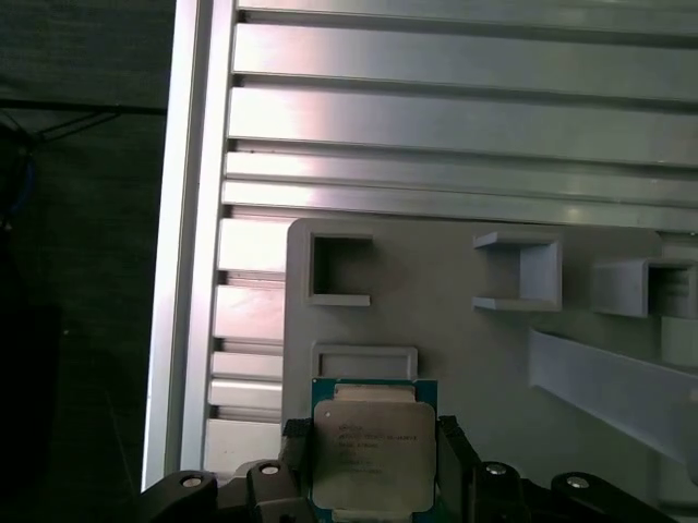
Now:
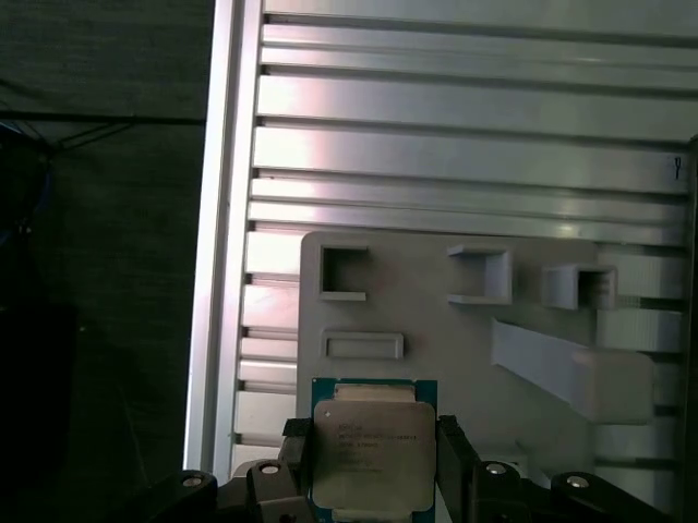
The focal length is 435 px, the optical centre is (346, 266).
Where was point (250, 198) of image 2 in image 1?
[224, 177]
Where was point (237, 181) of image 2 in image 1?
[207, 156]
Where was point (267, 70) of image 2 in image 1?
[246, 17]
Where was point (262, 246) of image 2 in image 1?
[239, 237]
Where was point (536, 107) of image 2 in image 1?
[581, 63]
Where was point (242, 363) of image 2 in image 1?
[214, 383]
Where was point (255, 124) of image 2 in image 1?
[231, 85]
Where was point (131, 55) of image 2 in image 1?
[118, 42]
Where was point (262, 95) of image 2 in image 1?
[239, 48]
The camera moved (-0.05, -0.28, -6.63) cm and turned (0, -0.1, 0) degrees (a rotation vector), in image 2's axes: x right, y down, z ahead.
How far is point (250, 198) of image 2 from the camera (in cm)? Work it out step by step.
Match in image 1: (224, 177)
Lens distortion: small
Corrected for the turn = (224, 177) rotated by (0, 0.1, 0) degrees = (225, 177)
Shift in x = 225 - 250 = -25 px
Pixels from centre = 225 - 346 = -121 px
Depth = (focal length * move right - pixels from centre * move ahead) / shift = (435 * (-0.05) - (-121) * (-6.63)) / (-25) = (-21.75 - 802.23) / (-25) = -823.98 / (-25) = 33.0 cm
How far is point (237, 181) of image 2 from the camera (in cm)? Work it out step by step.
Match in image 1: (207, 156)
Lens distortion: small
Corrected for the turn = (207, 156) rotated by (0, 0.1, 0) degrees = (208, 156)
Shift in x = 208 - 237 = -29 px
Pixels from centre = 208 - 346 = -138 px
Depth = (focal length * move right - pixels from centre * move ahead) / shift = (435 * (-0.05) - (-138) * (-6.63)) / (-29) = (-21.75 - 914.94) / (-29) = -936.69 / (-29) = 32.3 cm
